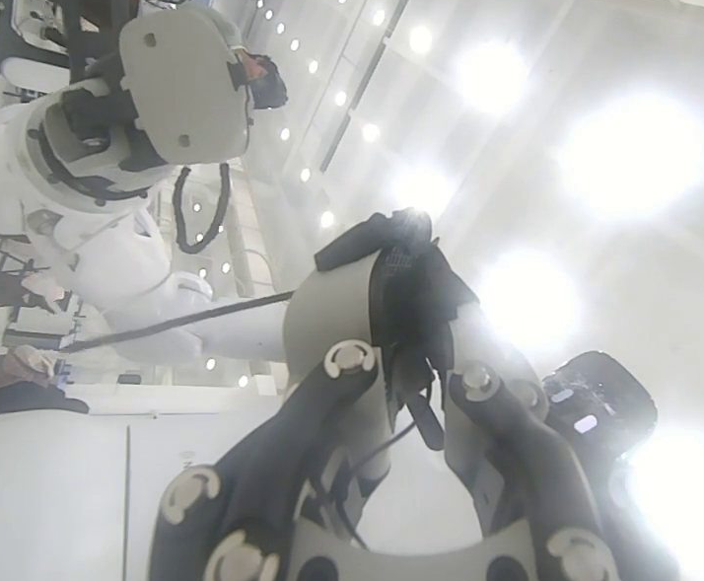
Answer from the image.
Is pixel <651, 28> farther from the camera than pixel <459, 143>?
Nope.
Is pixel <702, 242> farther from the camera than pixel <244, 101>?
Yep.
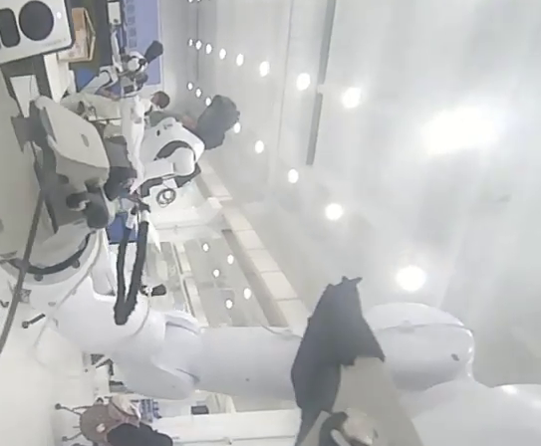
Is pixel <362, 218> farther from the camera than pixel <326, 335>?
Yep.
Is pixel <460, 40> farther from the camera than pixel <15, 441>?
Yep.
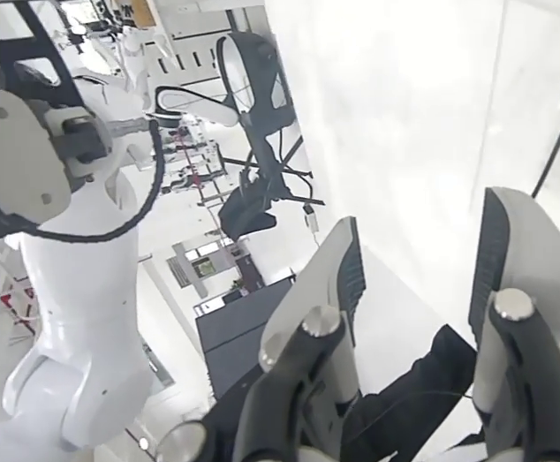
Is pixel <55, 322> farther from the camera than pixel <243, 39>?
Nope.
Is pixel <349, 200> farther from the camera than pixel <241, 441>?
Yep.
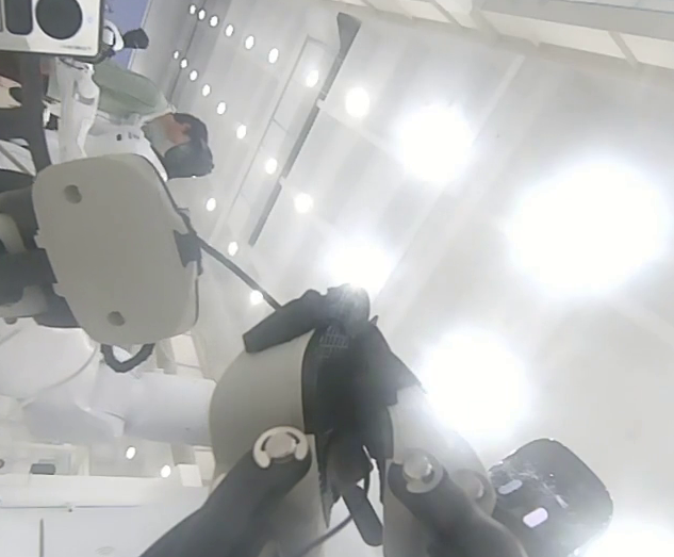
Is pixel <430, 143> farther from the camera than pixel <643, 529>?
Yep.
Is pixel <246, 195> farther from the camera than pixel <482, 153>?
Yep.
